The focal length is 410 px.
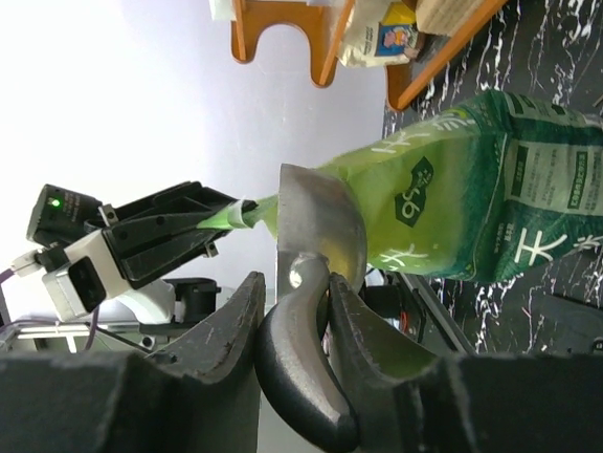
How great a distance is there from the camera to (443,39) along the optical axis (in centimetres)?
55.5

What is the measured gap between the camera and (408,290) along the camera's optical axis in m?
0.72

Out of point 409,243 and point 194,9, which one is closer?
point 409,243

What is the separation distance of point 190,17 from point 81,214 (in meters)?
0.57

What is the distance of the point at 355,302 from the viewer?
0.11 meters

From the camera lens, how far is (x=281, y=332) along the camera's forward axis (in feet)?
0.33

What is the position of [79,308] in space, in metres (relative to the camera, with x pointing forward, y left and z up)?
(0.327, 0.179, -0.066)

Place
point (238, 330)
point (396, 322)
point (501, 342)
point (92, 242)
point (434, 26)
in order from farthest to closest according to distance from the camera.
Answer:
point (396, 322), point (434, 26), point (501, 342), point (92, 242), point (238, 330)

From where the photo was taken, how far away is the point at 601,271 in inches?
12.29

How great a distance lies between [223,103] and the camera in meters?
0.88

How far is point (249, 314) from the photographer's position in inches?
3.99

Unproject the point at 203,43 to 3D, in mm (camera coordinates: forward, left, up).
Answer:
(826, 198, 369)

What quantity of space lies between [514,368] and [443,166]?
0.787 feet

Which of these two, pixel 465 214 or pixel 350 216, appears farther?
pixel 465 214

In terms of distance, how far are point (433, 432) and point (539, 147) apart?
0.28m

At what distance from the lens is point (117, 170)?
918 mm

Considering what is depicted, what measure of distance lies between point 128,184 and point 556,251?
87.0 cm

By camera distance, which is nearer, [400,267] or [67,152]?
[400,267]

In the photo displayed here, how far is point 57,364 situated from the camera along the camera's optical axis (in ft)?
0.11

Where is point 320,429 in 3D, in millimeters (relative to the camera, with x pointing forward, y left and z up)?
(78, -4, -39)

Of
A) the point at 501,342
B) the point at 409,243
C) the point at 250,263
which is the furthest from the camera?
the point at 250,263

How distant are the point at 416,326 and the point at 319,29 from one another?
1.743ft

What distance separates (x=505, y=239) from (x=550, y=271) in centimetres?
11.7
